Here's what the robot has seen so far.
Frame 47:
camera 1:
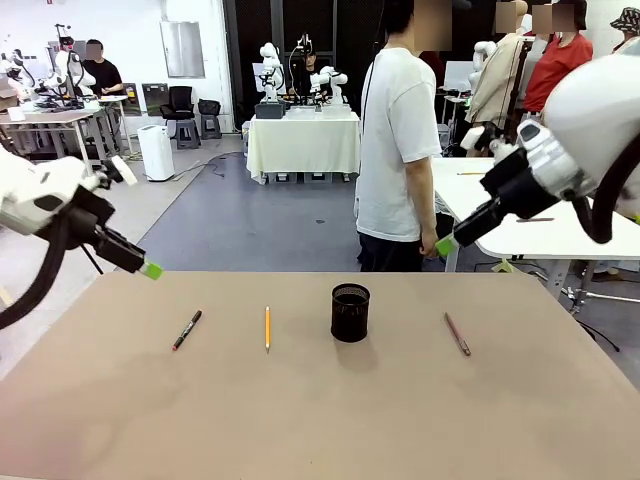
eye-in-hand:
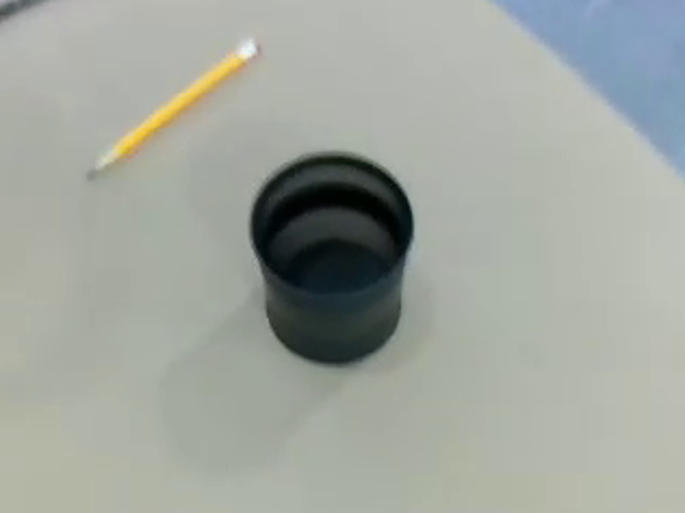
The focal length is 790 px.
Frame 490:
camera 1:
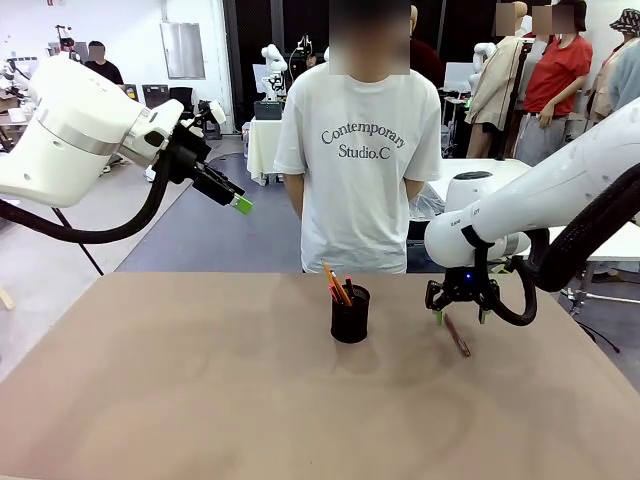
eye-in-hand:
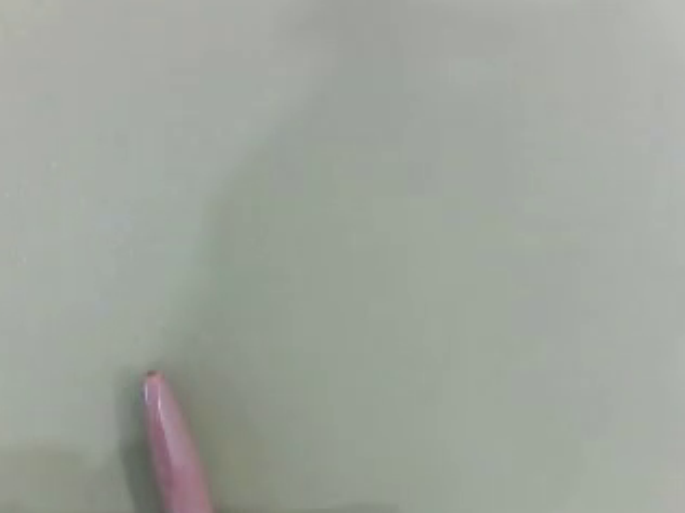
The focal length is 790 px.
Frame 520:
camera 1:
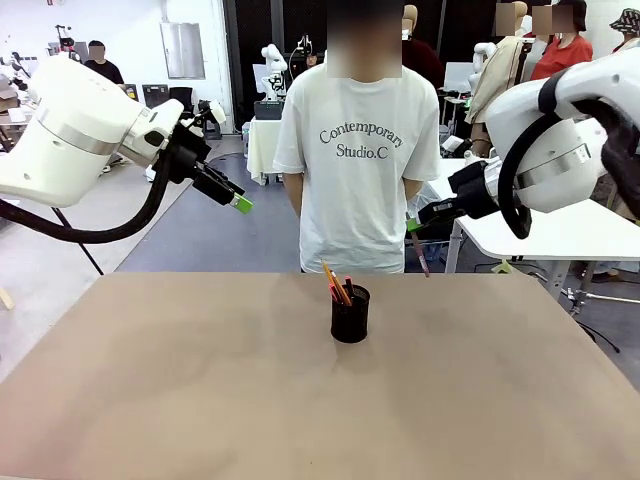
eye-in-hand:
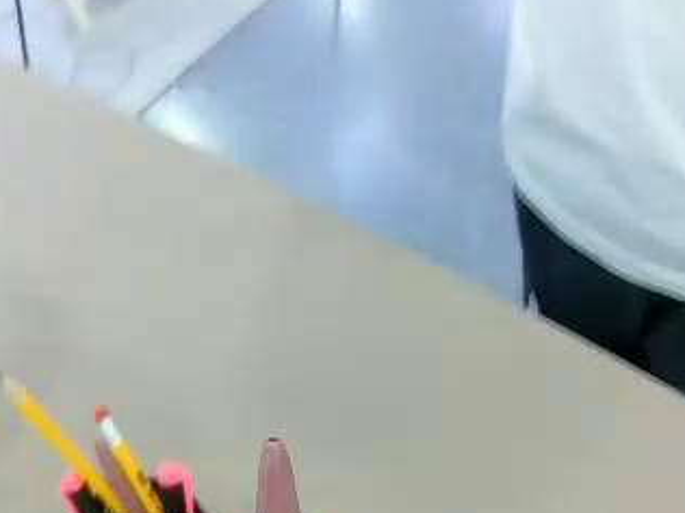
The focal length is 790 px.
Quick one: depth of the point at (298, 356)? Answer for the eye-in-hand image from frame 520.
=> 486 mm
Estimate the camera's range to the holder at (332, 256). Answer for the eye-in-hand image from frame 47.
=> 474 mm
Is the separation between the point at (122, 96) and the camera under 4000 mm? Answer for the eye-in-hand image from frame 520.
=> yep
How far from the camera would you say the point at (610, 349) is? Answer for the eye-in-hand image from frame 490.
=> 158 mm
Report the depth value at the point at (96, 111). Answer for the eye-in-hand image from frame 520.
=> 697 mm
